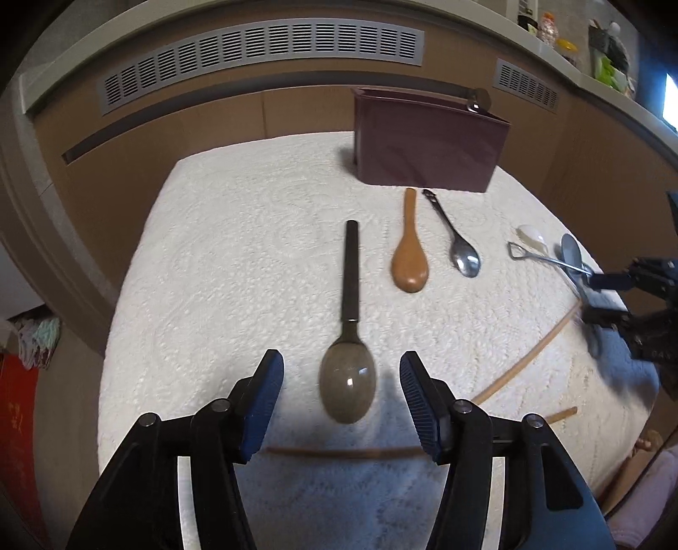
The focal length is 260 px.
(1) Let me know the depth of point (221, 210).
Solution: about 9.7 in
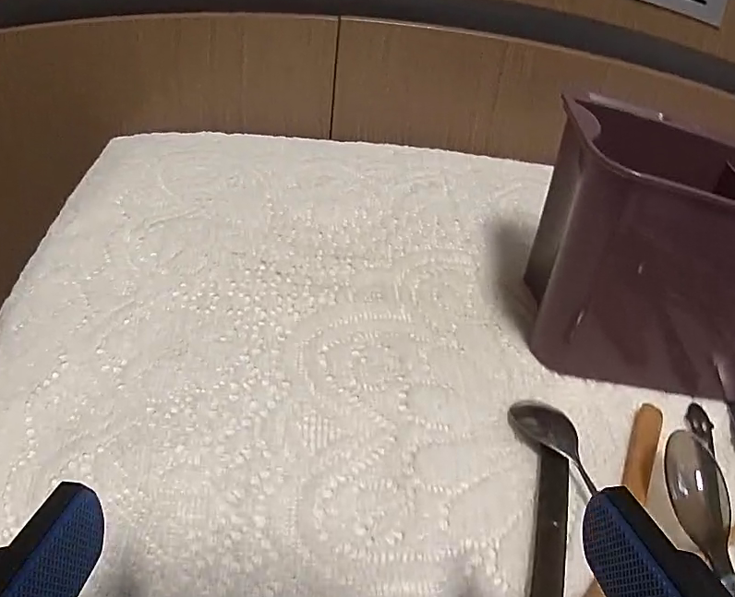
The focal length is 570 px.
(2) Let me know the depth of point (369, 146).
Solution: about 16.0 in
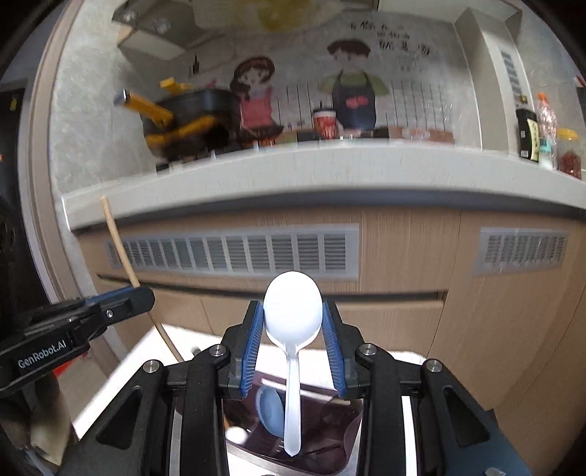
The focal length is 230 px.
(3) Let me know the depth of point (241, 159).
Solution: about 10.5 in
